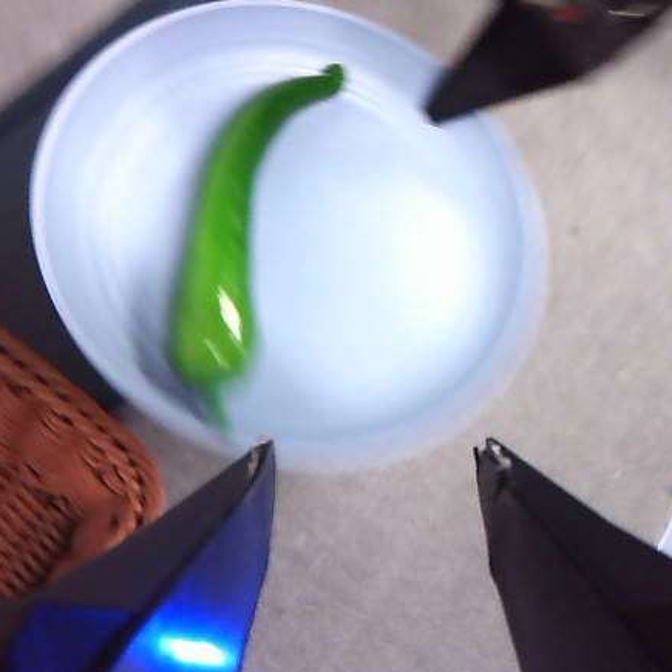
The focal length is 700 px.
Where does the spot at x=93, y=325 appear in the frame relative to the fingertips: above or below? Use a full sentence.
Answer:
The spot at x=93, y=325 appears above the fingertips in the frame.
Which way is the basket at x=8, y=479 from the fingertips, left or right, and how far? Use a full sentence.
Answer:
To line the gripper up with the basket, it needs to move 17.0 centimetres left.
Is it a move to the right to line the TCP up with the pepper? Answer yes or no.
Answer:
no
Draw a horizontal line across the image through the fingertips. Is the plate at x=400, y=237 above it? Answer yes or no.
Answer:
Yes.
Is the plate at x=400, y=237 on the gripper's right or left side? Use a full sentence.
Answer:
To center on the plate, the arm must translate right.
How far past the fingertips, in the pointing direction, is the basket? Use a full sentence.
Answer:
Measured along the approach axis, the fingertips are short of the basket by 16.2 centimetres.
